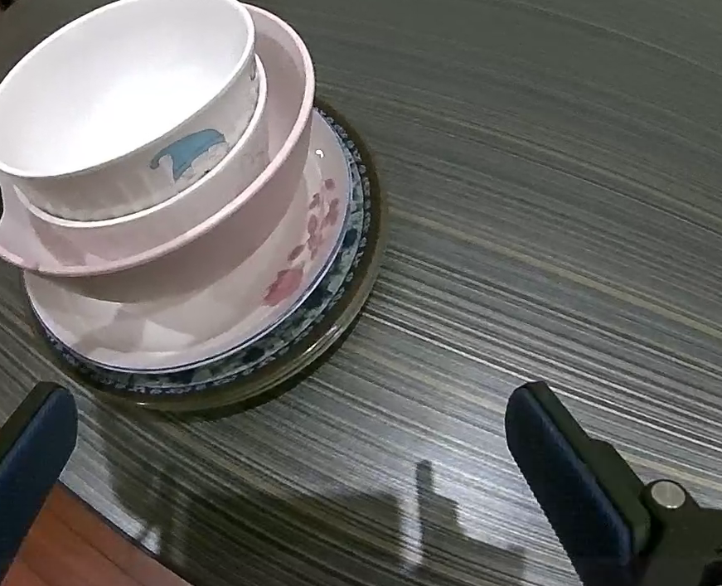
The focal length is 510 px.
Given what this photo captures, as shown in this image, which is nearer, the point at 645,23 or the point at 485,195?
the point at 485,195

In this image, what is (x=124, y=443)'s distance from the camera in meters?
0.235

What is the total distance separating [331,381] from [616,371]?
14.5 centimetres

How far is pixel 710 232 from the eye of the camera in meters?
0.261

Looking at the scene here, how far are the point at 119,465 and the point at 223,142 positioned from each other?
17.8cm

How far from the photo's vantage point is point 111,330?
0.204 m

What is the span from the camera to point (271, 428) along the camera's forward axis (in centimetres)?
23.6

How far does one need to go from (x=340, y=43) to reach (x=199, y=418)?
10.62 inches

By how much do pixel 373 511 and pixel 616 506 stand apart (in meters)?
0.164

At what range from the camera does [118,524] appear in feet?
0.717

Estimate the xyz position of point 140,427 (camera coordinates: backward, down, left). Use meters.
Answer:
(-0.237, 0.072, 0.110)

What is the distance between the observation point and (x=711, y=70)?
1.029ft

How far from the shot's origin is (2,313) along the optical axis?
267mm

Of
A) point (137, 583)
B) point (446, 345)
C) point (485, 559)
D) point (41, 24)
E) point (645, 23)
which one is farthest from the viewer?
point (137, 583)

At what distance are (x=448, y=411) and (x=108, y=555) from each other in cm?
84.3

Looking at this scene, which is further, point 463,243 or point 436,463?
point 463,243

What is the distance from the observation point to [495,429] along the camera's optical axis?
23.1 cm

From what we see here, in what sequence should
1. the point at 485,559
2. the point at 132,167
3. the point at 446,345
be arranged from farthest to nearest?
the point at 446,345, the point at 485,559, the point at 132,167

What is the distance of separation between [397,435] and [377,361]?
3.8cm

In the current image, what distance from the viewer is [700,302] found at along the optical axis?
0.245 m

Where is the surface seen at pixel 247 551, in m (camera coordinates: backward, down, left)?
(-0.214, 0.124, 0.049)

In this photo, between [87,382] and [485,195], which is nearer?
[87,382]

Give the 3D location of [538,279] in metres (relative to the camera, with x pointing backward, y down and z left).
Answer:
(-0.259, -0.005, -0.094)
